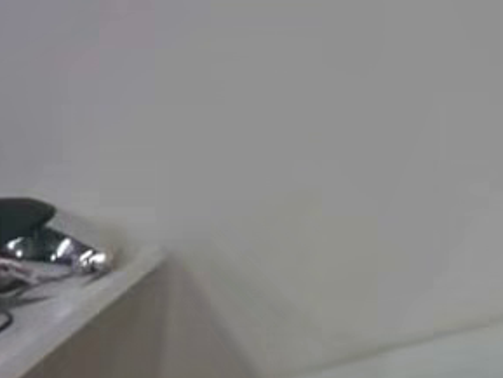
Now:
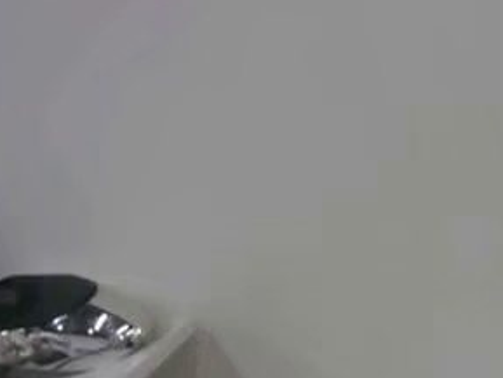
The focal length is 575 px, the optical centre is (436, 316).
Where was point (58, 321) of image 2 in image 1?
[14, 245]
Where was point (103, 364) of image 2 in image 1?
[65, 291]
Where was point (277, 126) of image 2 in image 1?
[243, 33]
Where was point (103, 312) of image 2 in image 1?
[65, 237]
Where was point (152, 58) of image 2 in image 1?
out of view
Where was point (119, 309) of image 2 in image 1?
[81, 234]
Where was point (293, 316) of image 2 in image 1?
[267, 242]
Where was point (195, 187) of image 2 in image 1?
[157, 102]
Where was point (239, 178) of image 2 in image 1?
[204, 92]
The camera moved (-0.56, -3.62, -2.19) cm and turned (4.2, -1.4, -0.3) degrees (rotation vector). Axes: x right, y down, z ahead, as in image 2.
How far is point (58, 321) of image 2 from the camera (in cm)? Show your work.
Same point in image 1: (14, 245)
Lens distortion: too large to triangulate
Depth by eye ≈ 61.6 cm
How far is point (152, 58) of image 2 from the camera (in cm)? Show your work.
Same point in image 1: out of view, so can't triangulate
Depth by eye ≈ 59.4 cm
